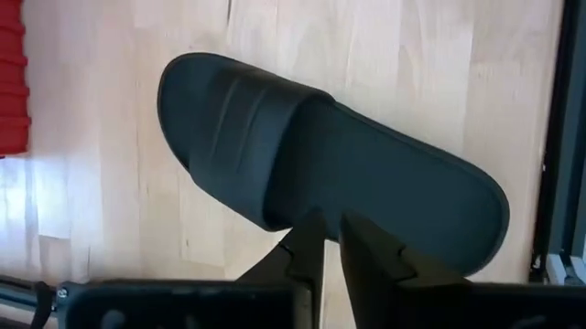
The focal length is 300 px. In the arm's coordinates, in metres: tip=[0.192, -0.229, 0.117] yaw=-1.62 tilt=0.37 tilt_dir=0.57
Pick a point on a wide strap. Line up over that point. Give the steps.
Wide strap: at (253, 101)
Spot straight below the gripper: (342, 188)
Offset right in the picture ≈ -0.052 m
Offset up in the picture ≈ 0.056 m
Picture right, in the arm's axes = (cos(yaw), sin(yaw)) = (cos(-1.62), sin(-1.62)) = (-0.049, -0.999)
Picture up, in the arm's axes = (-sin(yaw), cos(yaw)) = (0.999, -0.049)
Move = offset right × picture right + offset up × picture up = -0.052 × (-0.049, -0.999) + 0.056 × (0.999, -0.049) = (0.058, 0.049) m
New position = tip + move = (0.192, -0.229) + (0.058, 0.049) = (0.250, -0.180) m
Length of the move = √(0.058² + 0.049²) = 0.076 m
Lined up already (within 0.02 m)? 0.076 ≥ 0.02, so no
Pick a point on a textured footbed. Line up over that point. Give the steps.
Textured footbed: at (354, 167)
Spot straight below the gripper: (342, 188)
Offset right in the picture ≈ 0.008 m
Offset up in the picture ≈ 0.014 m
Picture right, in the arm's axes = (cos(yaw), sin(yaw)) = (cos(-1.62), sin(-1.62)) = (-0.049, -0.999)
Picture up, in the arm's axes = (-sin(yaw), cos(yaw)) = (0.999, -0.049)
Move = offset right × picture right + offset up × picture up = 0.008 × (-0.049, -0.999) + 0.014 × (0.999, -0.049) = (0.014, -0.009) m
New position = tip + move = (0.192, -0.229) + (0.014, -0.009) = (0.206, -0.238) m
Length of the move = √(0.014² + (-0.009)²) = 0.017 m
Lined up already (within 0.02 m)? 0.017 < 0.02, so yes
